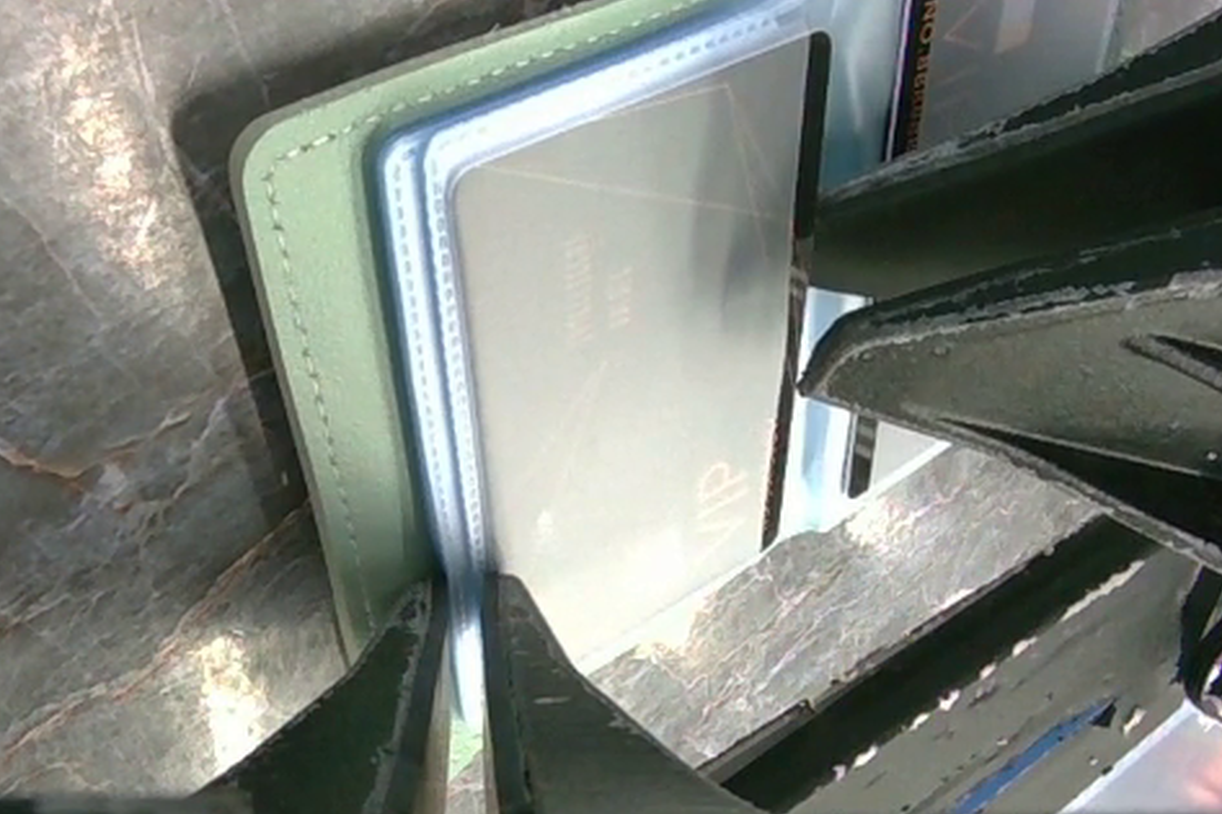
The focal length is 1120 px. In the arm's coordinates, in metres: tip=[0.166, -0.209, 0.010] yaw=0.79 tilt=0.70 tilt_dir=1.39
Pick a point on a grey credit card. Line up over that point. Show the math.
Grey credit card: pixel (623, 226)
Going straight down, the gripper lands at: (439, 580)
Offset right in the picture: about 0.019 m
Offset up in the picture: about 0.049 m
Picture right, in the arm's axes = (cos(yaw), sin(yaw)) = (cos(0.79), sin(0.79)) = (0.704, 0.710)
Picture up, in the arm's axes = (-sin(yaw), cos(yaw)) = (-0.710, 0.704)
Move = offset right * picture right + offset up * picture up = 0.019 * (0.704, 0.710) + 0.049 * (-0.710, 0.704) = (-0.021, 0.048) m
New position = tip + move = (0.166, -0.209) + (-0.021, 0.048) = (0.145, -0.161) m
Distance to move = sqrt((-0.021)^2 + 0.048^2) = 0.052 m
Already lined up (within 0.02 m)? 0.052 >= 0.02, so no
